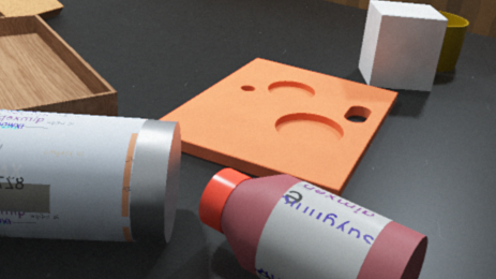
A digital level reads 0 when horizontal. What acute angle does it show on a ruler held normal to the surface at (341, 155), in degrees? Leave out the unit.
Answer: 90
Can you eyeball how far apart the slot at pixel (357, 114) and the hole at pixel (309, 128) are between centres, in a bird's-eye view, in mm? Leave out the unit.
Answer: 51
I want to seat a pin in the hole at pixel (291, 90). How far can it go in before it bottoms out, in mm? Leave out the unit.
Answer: 5
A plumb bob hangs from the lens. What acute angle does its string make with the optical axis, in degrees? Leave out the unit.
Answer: 61
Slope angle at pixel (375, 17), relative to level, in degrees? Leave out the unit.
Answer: 90
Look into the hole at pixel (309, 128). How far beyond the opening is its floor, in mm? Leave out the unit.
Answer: 6
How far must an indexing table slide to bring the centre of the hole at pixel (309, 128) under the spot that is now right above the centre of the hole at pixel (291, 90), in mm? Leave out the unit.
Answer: 68
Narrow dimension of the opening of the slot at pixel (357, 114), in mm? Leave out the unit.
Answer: 18
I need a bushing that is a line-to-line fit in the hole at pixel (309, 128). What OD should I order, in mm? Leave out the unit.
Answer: 50
